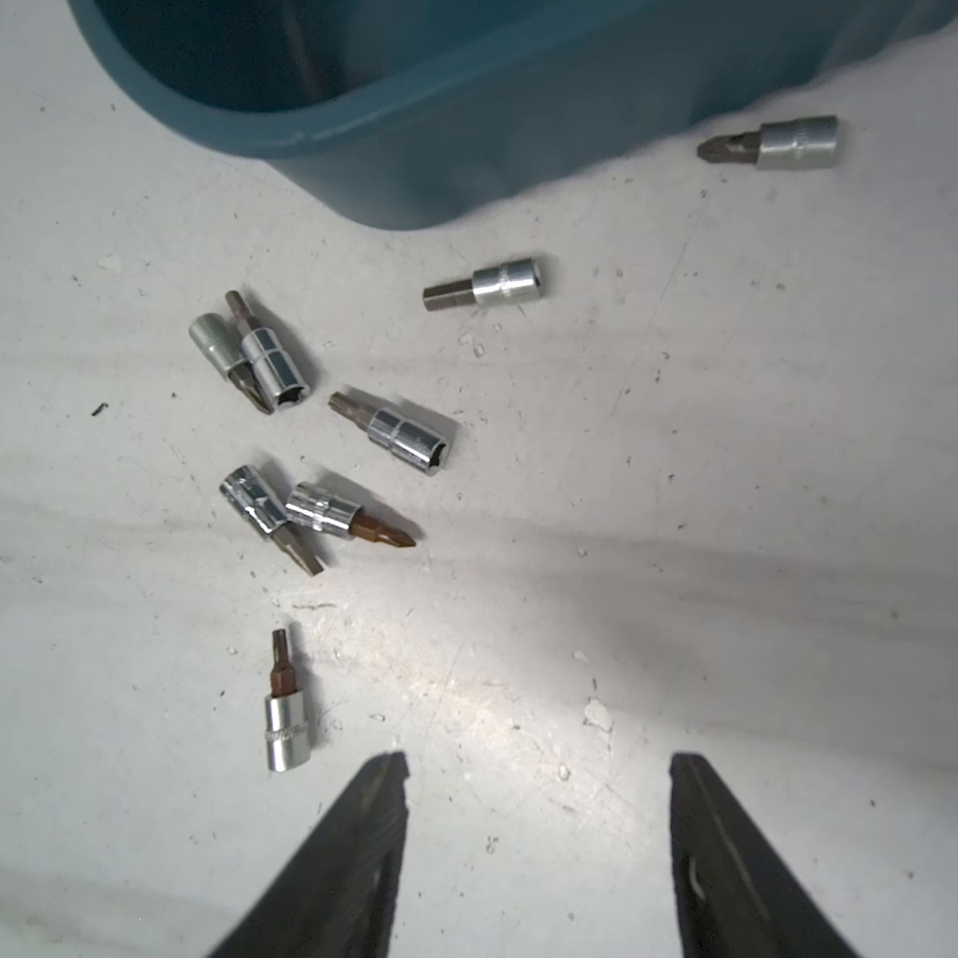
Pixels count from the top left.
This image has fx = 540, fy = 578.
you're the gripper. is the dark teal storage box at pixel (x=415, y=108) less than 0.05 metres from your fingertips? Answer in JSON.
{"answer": false}
